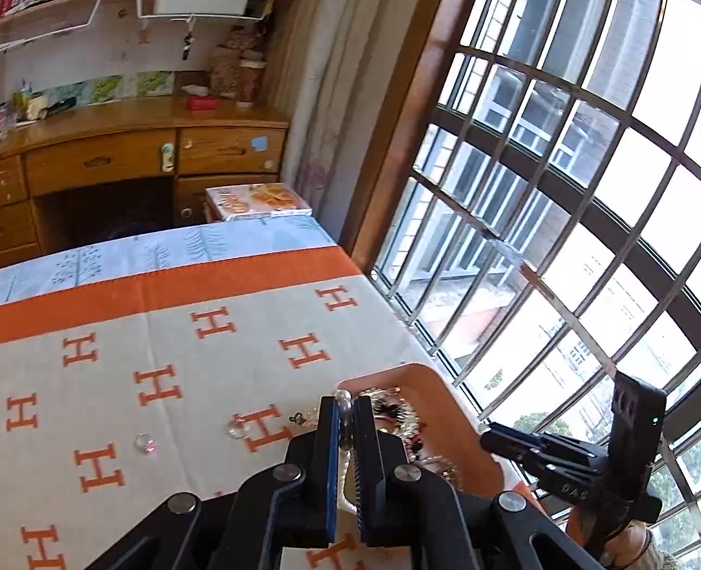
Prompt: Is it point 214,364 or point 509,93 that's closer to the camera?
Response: Point 214,364

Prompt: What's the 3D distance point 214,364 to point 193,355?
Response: 2.8cm

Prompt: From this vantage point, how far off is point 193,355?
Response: 33.7cm

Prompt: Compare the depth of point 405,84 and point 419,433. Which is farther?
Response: Point 405,84

